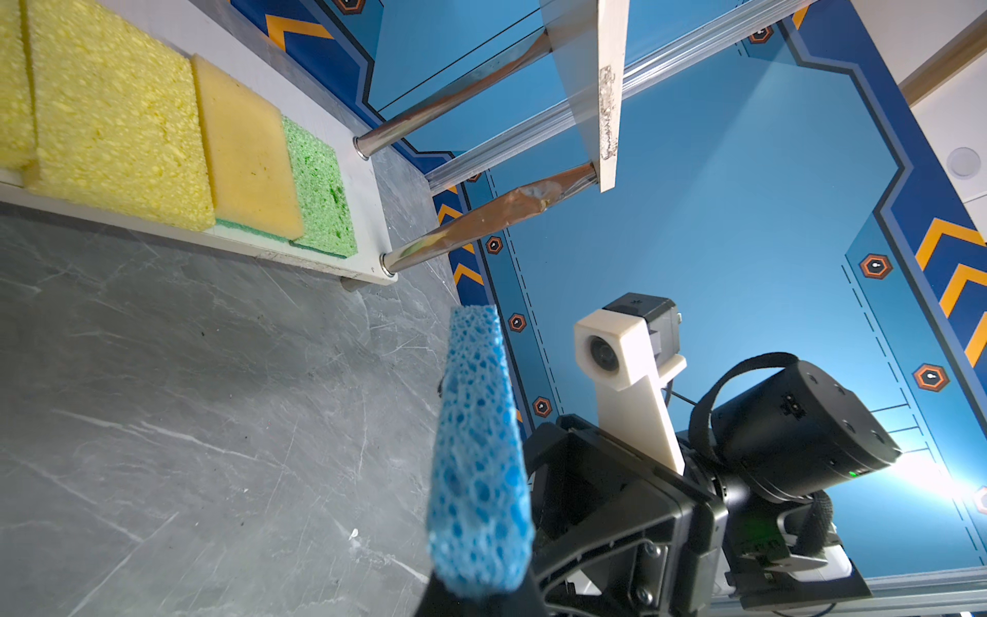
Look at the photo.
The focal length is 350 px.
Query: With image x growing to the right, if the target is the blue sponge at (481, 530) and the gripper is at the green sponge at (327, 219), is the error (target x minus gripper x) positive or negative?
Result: Positive.
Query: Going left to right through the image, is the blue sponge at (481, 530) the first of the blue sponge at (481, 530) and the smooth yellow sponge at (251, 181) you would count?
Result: No.
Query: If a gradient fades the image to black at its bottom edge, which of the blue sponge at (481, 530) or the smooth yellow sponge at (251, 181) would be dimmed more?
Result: The blue sponge.
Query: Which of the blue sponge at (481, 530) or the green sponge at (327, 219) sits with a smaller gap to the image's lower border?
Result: The blue sponge.
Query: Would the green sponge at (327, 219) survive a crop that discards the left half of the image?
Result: No.
